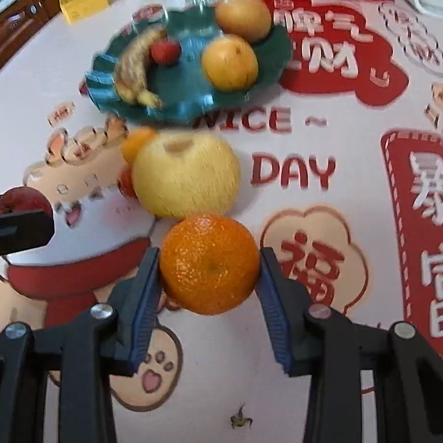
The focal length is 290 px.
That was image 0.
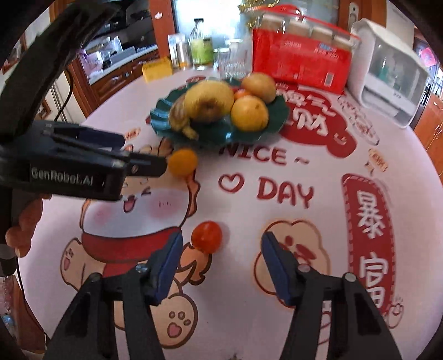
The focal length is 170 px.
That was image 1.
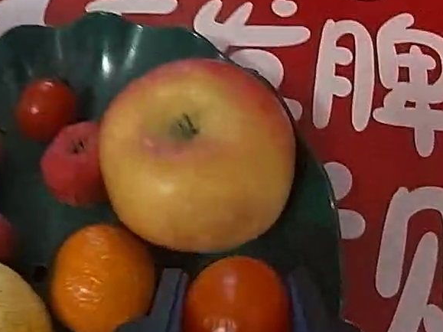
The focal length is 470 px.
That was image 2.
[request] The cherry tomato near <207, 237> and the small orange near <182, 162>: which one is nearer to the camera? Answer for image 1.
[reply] That would be the cherry tomato.
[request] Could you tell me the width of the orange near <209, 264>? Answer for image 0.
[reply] I'd say 3.7 cm.
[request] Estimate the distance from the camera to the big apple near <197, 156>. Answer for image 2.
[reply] Close to 13.5 cm.
